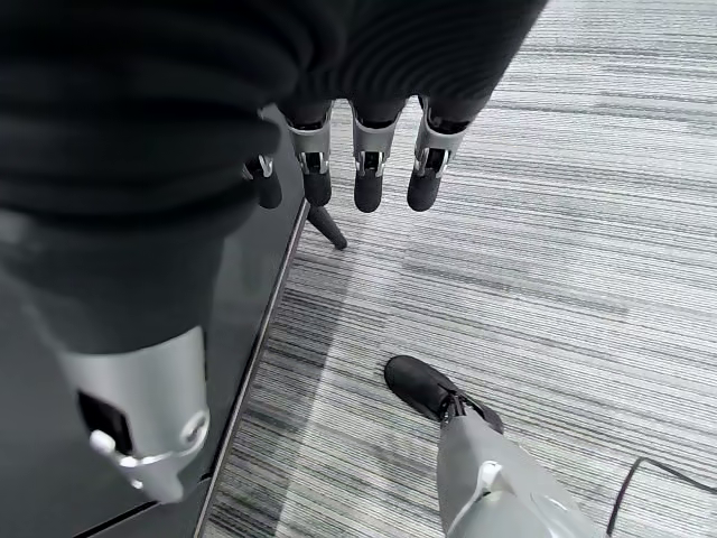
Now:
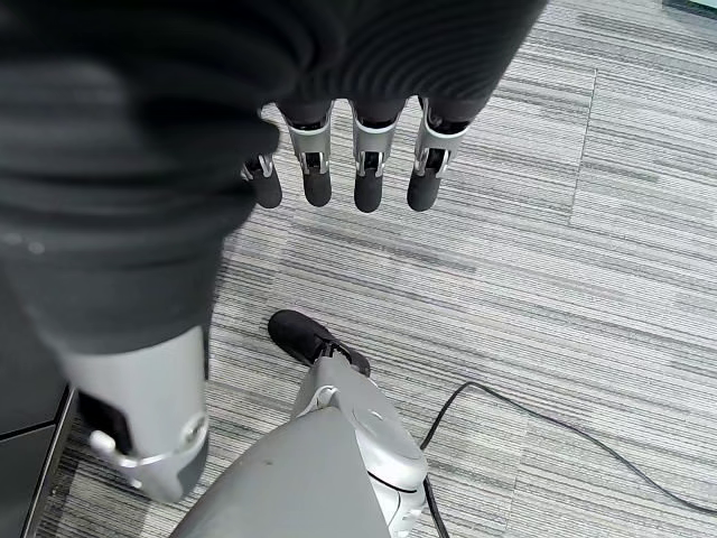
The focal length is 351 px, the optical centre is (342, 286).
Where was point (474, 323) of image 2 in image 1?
[631, 375]
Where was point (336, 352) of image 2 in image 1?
[467, 407]
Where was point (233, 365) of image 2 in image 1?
[348, 412]
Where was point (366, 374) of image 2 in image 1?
[501, 433]
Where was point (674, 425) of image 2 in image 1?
out of view
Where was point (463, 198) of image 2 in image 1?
[602, 230]
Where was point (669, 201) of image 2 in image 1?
out of view
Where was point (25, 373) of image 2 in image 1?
hidden
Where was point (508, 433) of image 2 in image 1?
[684, 512]
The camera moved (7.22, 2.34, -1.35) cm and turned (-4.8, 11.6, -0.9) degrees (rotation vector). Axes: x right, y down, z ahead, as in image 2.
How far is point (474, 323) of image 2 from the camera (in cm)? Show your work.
Match in image 1: (631, 375)
Lens distortion: small
With the camera's turn undone = (631, 375) rotated by (4.8, -11.6, 0.9) degrees = (523, 338)
Disparity in x = 523 - 474 = 49 px
Pixels from centre = 523 - 342 = 181 px
Depth = (focal length * move right - pixels from centre * move ahead) / disparity = (351 * 7.22 - 181 * (-1.35)) / 49 = (2534.22 - (-244.35)) / 49 = 2778.57 / 49 = 56.7 cm
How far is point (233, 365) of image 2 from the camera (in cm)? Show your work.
Match in image 1: (348, 412)
Lens distortion: small
With the camera's turn undone = (348, 412) rotated by (4.8, -11.6, 0.9) degrees = (275, 381)
Disparity in x = 275 - 233 = 42 px
Pixels from centre = 275 - 342 = -67 px
Depth = (focal length * move right - pixels from centre * move ahead) / disparity = (351 * 7.22 - (-67) * (-1.35)) / 42 = (2534.22 - 90.45) / 42 = 2443.77 / 42 = 58.2 cm
